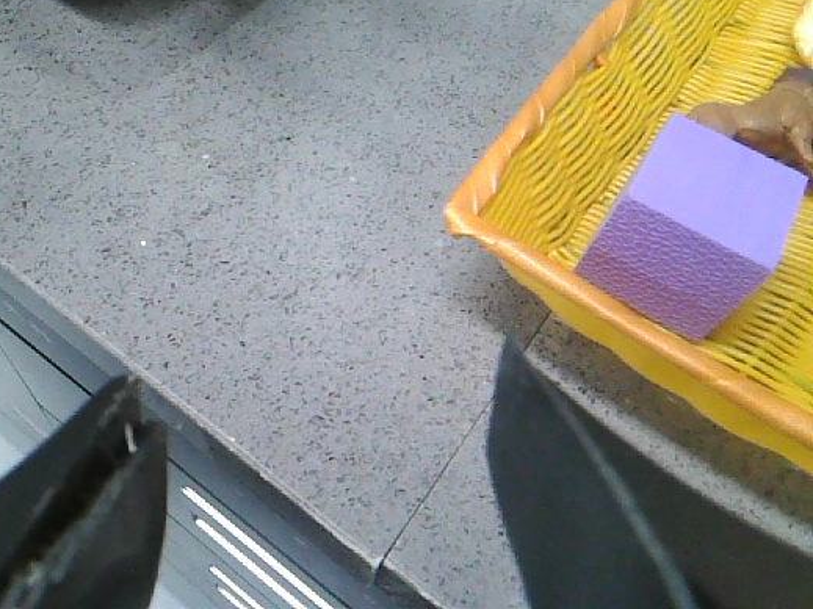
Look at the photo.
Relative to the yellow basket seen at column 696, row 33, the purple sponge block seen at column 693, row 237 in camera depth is closer.
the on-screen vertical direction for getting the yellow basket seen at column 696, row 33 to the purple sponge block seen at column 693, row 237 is down
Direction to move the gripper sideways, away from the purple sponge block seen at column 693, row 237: left.
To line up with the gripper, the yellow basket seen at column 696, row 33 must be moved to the left in this image.
